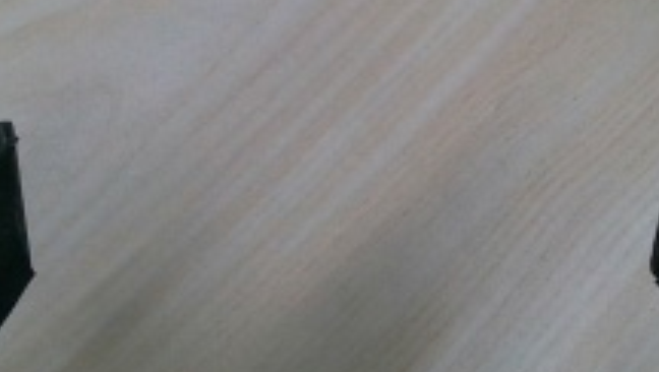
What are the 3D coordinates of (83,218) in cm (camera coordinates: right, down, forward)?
(-4.7, 0.6, 12.4)

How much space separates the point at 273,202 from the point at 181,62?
3.6cm

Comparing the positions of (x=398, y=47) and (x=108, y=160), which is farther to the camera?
(x=398, y=47)

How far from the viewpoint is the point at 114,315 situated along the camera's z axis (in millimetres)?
120

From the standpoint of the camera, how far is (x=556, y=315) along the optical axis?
13.7 cm

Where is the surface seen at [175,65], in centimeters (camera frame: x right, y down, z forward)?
(-3.2, -2.5, 13.6)

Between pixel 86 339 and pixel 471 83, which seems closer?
pixel 86 339

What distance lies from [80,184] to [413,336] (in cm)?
7.0

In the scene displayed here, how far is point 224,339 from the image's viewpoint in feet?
0.402

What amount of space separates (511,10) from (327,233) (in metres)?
0.071

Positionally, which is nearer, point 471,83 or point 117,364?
point 117,364

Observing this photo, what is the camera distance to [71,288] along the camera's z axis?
0.120 metres

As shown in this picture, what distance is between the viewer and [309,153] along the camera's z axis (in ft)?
0.448

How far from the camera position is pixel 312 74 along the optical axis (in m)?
0.142

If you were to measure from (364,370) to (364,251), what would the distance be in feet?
0.074

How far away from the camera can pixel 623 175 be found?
0.491ft

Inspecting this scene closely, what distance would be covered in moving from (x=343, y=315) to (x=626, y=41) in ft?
0.318

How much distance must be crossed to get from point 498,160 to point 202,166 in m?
0.063

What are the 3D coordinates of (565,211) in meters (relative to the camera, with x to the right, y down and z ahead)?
(0.050, 0.005, 0.144)

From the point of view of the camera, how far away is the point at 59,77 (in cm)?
13.0

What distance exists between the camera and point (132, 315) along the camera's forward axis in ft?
0.395
